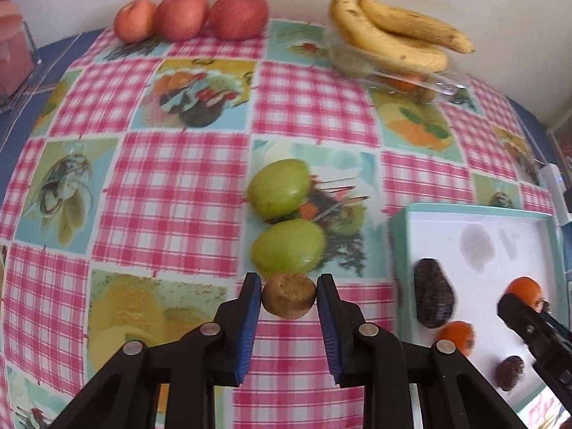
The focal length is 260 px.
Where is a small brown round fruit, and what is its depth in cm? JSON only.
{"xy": [289, 294], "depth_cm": 11.6}
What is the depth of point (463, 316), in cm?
18.3
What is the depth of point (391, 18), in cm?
21.9
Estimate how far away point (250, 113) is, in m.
0.229
